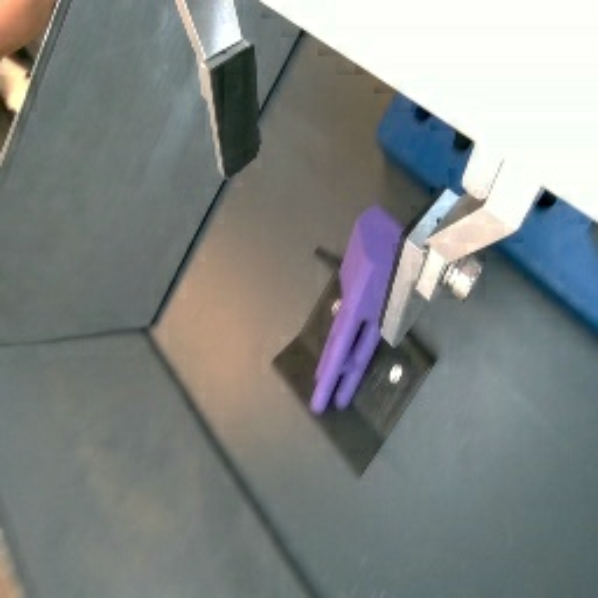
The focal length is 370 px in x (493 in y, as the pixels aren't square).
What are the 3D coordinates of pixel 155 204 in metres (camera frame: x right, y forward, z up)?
(-0.166, 0.442, 0.086)

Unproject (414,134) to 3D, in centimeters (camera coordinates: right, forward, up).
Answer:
(10.5, 31.1, 10.6)

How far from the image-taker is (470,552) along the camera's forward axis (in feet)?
1.062

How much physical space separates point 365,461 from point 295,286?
0.511ft

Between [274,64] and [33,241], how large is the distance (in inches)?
12.84

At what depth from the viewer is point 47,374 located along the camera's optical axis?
452 millimetres

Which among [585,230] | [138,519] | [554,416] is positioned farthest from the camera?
[138,519]

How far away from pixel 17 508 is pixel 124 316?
191mm

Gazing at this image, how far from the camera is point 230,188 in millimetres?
449

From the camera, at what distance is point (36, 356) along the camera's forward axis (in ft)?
1.516

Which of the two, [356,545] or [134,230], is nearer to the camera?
[356,545]

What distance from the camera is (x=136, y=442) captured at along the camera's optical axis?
0.427 meters

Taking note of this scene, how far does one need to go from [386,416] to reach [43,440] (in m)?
0.385

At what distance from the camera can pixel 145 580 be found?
36.5 centimetres

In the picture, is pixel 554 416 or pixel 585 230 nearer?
pixel 585 230

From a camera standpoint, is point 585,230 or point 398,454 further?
point 398,454

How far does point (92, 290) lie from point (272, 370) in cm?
24.7

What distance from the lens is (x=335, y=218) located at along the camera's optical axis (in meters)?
0.390

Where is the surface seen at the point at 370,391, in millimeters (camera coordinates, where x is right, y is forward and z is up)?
(77, 361, -69)

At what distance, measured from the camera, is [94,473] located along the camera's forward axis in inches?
15.98

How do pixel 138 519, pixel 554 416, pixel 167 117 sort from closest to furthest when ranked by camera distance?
pixel 554 416, pixel 138 519, pixel 167 117

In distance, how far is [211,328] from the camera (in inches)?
17.82

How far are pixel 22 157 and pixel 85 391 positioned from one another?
21.4 cm
